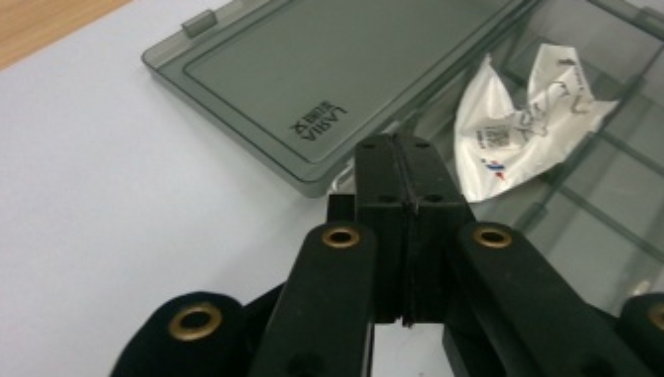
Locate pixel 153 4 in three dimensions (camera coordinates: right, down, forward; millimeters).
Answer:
(-110, -114, 273)

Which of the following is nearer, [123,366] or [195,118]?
[123,366]

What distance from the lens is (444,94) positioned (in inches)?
8.31

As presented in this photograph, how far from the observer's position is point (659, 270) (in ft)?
0.619

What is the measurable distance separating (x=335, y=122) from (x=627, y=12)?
0.558ft

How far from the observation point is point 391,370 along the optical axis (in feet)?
0.553

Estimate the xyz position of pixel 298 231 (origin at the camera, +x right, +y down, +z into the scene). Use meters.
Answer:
(-0.015, 0.020, 0.199)

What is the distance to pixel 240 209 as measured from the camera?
0.670ft

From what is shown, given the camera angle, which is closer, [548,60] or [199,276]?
[199,276]

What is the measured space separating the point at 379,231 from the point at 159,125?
0.578 feet

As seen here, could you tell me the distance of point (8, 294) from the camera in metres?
0.183

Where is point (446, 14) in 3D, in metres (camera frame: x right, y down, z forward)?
(0.075, -0.113, 0.275)

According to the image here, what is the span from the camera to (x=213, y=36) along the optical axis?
0.258m

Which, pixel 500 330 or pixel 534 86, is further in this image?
pixel 534 86

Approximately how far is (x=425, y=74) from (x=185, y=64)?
0.135 meters

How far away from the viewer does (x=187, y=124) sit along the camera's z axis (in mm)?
229

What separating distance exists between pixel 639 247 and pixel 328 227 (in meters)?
0.185

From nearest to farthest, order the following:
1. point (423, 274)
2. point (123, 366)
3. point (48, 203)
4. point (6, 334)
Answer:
point (123, 366), point (423, 274), point (6, 334), point (48, 203)

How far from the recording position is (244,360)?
6.3 cm

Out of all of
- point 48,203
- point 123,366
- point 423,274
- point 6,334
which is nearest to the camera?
point 123,366

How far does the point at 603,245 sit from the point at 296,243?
144mm

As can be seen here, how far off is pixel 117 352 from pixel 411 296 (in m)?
0.136

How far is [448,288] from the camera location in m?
0.086
